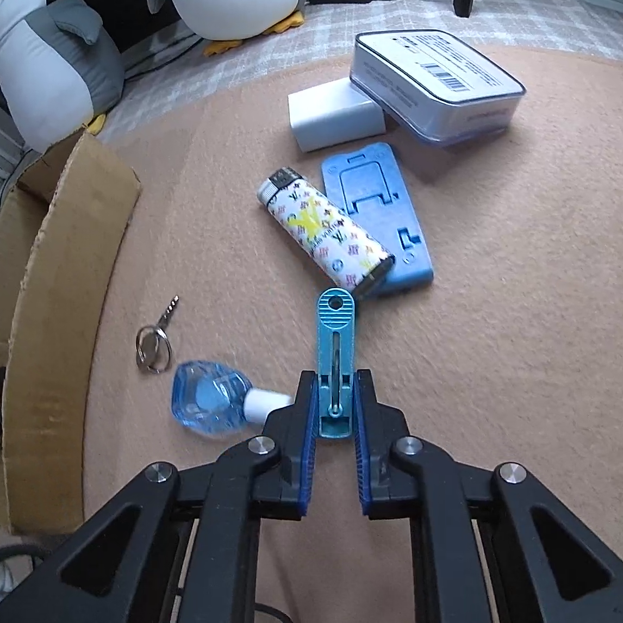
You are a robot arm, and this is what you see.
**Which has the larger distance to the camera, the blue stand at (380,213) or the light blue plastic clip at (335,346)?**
blue stand

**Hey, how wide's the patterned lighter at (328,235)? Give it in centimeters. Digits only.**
2.3

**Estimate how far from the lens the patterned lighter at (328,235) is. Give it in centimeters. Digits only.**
13.1

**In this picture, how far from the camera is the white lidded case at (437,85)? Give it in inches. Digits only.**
4.5

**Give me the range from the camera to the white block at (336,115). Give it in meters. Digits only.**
0.149

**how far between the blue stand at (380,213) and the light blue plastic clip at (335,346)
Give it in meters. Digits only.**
0.063

